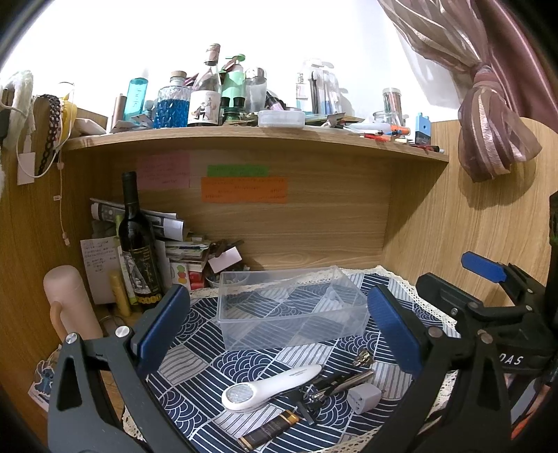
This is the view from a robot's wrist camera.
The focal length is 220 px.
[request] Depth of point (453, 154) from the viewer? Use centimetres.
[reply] 32.2 cm from the camera.
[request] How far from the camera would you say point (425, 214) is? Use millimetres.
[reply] 429 mm or so.
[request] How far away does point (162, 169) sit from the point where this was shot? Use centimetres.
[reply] Point (162, 169) sits about 45.0 cm away.
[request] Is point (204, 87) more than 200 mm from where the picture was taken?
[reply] Yes
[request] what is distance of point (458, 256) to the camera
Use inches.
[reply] Its depth is about 12.9 in.
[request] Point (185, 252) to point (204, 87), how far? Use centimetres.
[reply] About 30.6 cm, straight-line.
